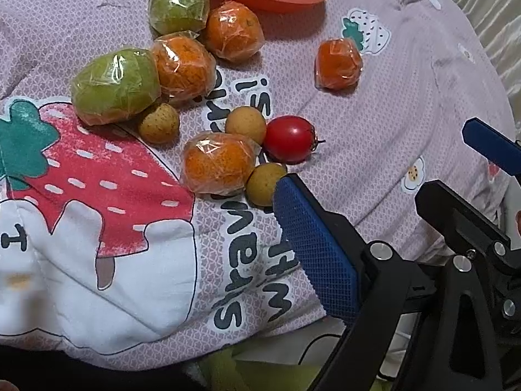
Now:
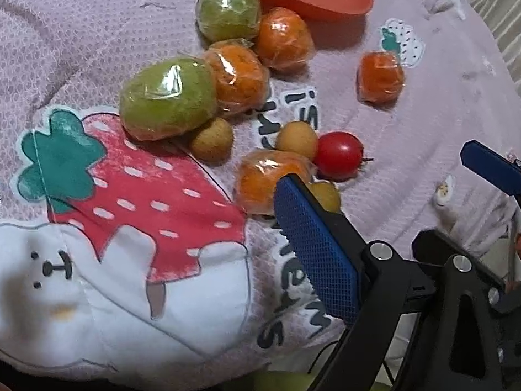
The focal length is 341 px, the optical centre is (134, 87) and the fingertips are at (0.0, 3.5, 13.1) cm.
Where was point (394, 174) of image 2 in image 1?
[354, 157]
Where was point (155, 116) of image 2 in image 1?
[99, 101]
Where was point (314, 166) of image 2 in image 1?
[260, 147]
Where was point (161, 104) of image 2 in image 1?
[104, 89]
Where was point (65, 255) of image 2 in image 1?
[21, 228]
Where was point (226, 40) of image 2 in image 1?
[173, 33]
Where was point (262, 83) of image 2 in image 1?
[206, 70]
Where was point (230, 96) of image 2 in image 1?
[176, 83]
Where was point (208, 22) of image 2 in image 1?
[157, 17]
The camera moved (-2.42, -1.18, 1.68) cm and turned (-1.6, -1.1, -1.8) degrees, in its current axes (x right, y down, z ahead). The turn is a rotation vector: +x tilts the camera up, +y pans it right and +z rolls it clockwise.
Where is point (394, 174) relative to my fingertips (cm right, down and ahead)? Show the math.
Match in image 1: (354, 157)
Lens distortion: too large to triangulate
Depth ≈ 17.5 cm
Right of the camera ≈ 17.6 cm
Down from the camera ≈ 5.9 cm
From the fingertips = (right, down, depth) − fingertips = (17.6, 5.9, 17.5) − (0.0, 3.5, 13.1) = (17.6, 2.4, 4.4) cm
Is that point where the fingertips would close? no
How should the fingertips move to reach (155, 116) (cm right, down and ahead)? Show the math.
Match in image 1: (99, 101)
Lens distortion: small
With the camera's turn undone = (99, 101) rotated by (1.6, 1.1, 1.8) degrees = (105, 90)
Disparity in x = 105 − 155 = -50 px
Pixels from centre = 105 − 134 = -29 px
Depth = (focal length × move right − pixels from centre × move ahead) / disparity = (341 × (-2.42) − (-29) × 1.68) / (-50) = (-825.22 − (-48.72)) / (-50) = -776.5 / (-50) = 15.5 cm
Right of the camera = (x − centre x) × depth / focal length = (155 − 134) × 15.5 / 341 = 1.0 cm
Down from the camera = (y − centre y) × depth / focal length = (116 − 87) × 15.5 / 341 = 1.3 cm
From the fingertips = (right, down, depth) − fingertips = (1.0, 1.3, 15.5) − (0.0, 3.5, 13.1) = (1.0, -2.2, 2.4) cm
Is that point where the fingertips would close? no
